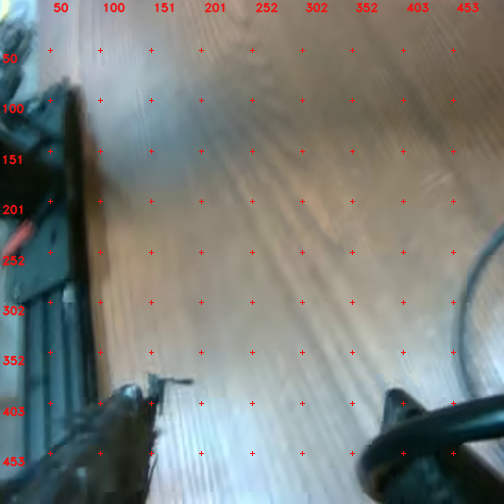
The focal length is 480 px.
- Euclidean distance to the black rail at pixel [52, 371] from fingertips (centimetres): 32
